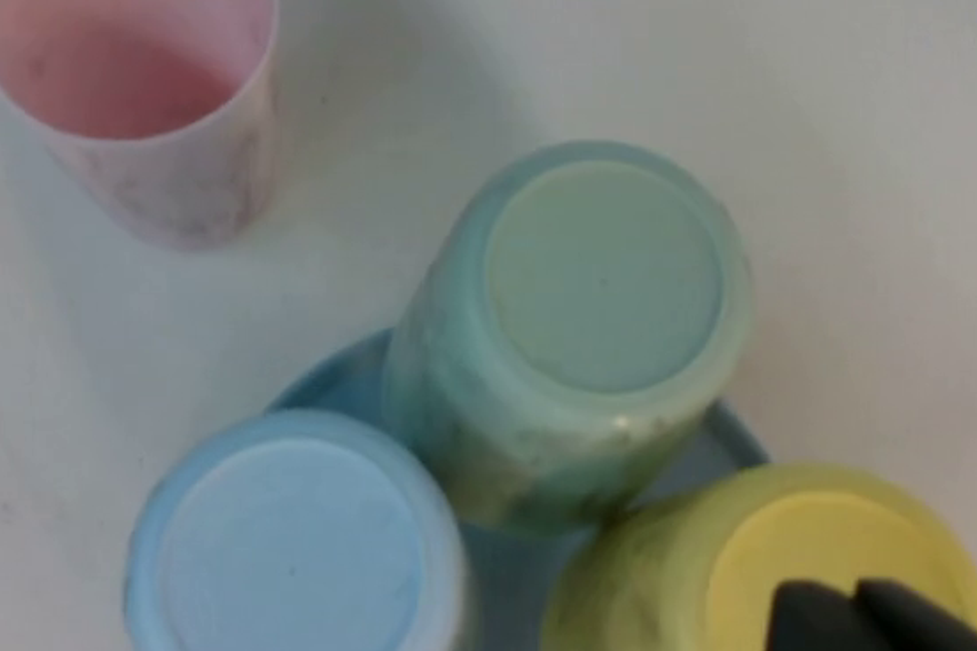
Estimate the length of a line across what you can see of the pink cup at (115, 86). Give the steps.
Physical size ≈ 7.0 cm
Edges: (0, 86), (272, 86)
Apparent size = 272 − 0 = 272 px
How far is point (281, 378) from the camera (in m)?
0.350
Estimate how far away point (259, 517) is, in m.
0.187
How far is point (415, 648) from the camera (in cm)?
18.4
